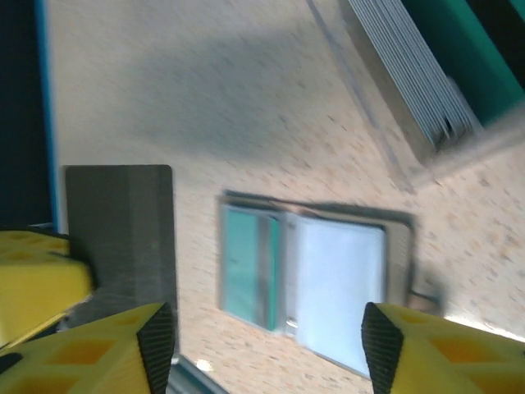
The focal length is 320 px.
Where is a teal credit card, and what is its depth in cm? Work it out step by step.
Location: (250, 230)
Endpoints: (248, 321), (251, 210)
Size in pixels = √((251 - 248)² + (321 - 210)²) = 111 px
Actual size ≈ 8.9 cm
Distance = focal length · actual size / size in pixels = 320 · 8.9 / 111 = 25.7 cm
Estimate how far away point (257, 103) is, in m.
0.243
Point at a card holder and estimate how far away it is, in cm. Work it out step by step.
Location: (303, 267)
Endpoints: (302, 345), (317, 205)
Size in pixels = √((317 - 302)² + (345 - 205)²) = 141 px
Actual size ≈ 10.1 cm
Distance = focal length · actual size / size in pixels = 320 · 10.1 / 141 = 22.9 cm
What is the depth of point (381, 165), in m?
0.185
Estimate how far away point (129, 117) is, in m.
0.380
